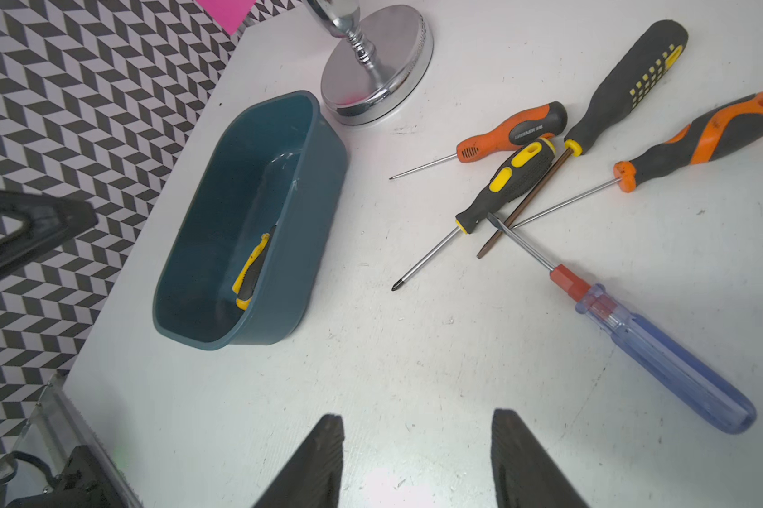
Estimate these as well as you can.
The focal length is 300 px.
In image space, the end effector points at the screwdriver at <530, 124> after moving up.
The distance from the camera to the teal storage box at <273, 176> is 15 inches.
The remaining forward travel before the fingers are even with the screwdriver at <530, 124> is 7 inches.
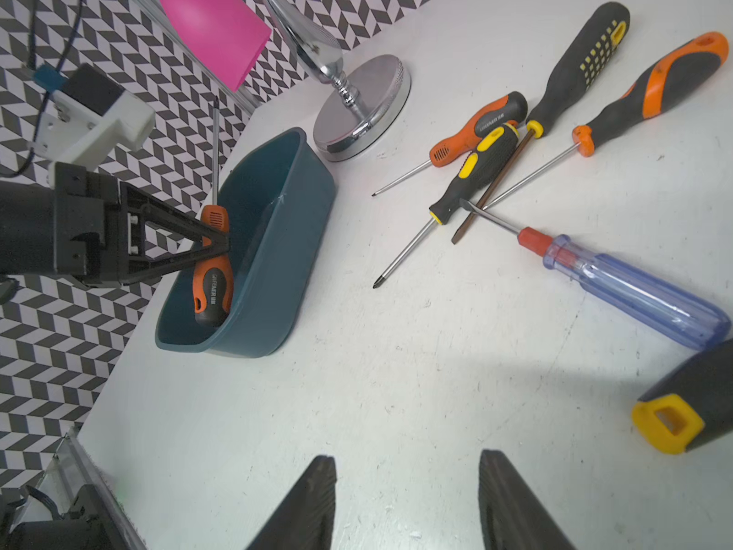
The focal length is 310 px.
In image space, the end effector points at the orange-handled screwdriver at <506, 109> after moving up.
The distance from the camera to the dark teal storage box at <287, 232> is 11 inches.
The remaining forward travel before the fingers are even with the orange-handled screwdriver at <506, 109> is 8 inches.
